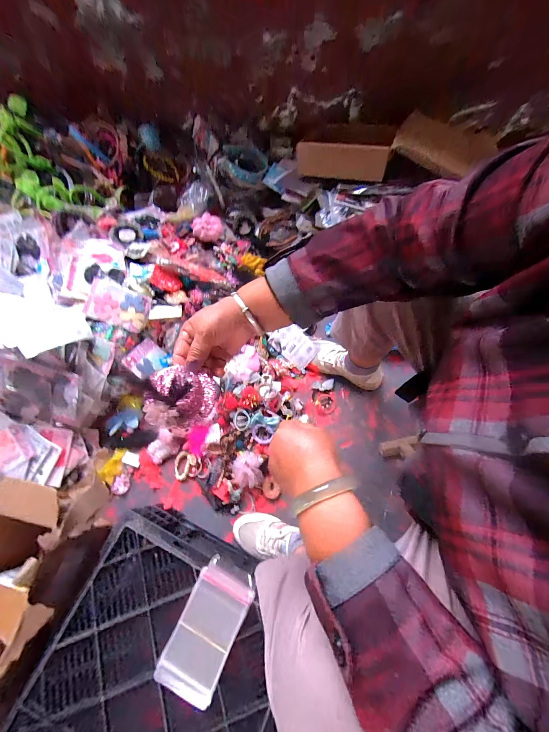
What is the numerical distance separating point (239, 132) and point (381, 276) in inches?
48.84

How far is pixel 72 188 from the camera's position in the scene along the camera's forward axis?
32.84 inches

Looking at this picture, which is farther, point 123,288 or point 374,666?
point 123,288

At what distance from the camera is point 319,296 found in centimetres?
32.9

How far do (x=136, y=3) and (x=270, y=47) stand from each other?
474 mm

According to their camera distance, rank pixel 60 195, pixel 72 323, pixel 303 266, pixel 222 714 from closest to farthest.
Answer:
pixel 303 266 < pixel 222 714 < pixel 72 323 < pixel 60 195

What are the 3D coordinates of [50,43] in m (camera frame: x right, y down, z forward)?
(-0.820, -1.181, 1.014)

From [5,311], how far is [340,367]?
81.5 cm

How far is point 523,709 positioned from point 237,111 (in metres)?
1.673

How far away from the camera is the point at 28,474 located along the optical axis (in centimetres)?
68.3

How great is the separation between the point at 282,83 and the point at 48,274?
1046mm

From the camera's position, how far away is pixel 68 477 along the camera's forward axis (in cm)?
71.3

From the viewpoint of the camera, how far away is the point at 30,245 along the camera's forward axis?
0.761 meters

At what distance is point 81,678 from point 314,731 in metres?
0.467

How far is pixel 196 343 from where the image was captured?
0.332 metres

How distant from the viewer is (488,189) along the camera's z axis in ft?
0.693

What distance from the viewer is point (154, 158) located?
40.03 inches

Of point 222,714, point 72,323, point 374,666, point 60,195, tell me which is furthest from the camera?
point 60,195

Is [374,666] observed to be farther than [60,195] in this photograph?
No

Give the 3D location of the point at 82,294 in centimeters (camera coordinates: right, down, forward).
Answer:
(-48.2, -18.1, 69.6)

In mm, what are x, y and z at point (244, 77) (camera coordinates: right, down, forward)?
(-118, -1115, 1072)

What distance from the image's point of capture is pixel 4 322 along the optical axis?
0.619 m

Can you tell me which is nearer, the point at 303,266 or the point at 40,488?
the point at 303,266
